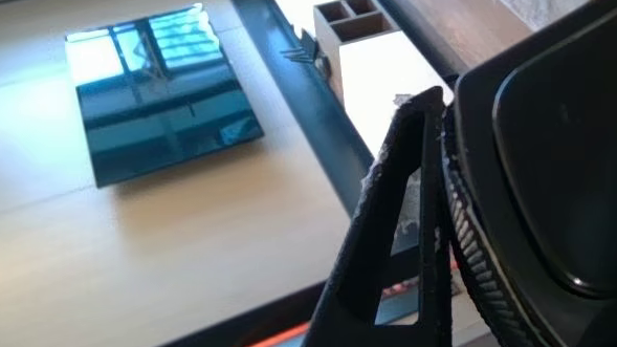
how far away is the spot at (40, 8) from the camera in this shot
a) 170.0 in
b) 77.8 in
a
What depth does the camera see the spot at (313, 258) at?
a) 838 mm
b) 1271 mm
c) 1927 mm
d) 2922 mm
d
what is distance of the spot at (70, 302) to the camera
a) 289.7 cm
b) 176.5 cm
a
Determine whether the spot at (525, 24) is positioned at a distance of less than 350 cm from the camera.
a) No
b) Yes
b
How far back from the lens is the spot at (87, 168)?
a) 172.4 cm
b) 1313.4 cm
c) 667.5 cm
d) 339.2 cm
d
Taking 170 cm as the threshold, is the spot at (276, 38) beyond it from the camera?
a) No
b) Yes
b
